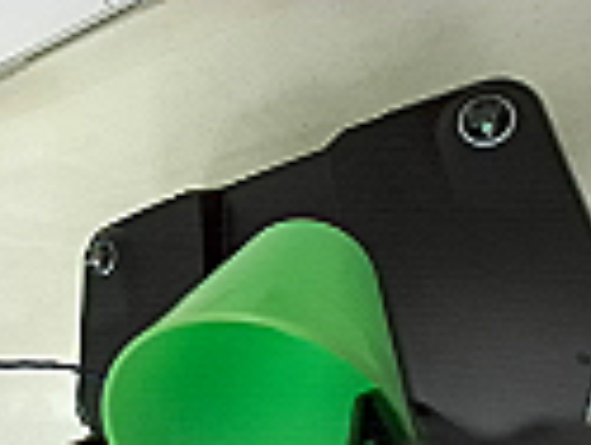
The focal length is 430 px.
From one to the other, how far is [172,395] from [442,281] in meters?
0.31

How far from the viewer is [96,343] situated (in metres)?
0.60

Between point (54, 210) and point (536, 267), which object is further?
point (54, 210)

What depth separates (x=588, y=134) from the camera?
60.5cm

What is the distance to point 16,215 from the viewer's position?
1204 millimetres

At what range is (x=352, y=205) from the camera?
0.46 metres

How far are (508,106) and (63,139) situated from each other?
3.660 ft

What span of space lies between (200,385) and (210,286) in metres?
0.04

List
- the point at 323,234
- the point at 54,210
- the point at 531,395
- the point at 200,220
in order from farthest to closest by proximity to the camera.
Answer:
the point at 54,210 > the point at 200,220 > the point at 531,395 > the point at 323,234

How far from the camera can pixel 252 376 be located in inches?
6.60

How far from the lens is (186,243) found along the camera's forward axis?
566 mm

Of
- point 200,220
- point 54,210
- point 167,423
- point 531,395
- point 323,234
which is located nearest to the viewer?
point 167,423

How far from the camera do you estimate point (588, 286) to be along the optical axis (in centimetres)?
34.0

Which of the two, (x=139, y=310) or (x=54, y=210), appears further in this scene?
(x=54, y=210)

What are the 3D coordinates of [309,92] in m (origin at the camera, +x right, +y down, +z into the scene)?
(0.029, -0.258, 0.843)

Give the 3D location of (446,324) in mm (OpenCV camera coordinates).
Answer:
(139, 94, 385)

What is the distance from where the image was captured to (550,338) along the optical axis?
0.34 metres

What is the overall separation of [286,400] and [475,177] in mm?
321

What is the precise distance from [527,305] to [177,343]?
0.32 m

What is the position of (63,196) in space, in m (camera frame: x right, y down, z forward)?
(-0.589, -0.067, 1.126)

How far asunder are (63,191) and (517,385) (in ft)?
3.68

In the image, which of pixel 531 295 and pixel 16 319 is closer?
pixel 531 295

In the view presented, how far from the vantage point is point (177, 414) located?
152mm
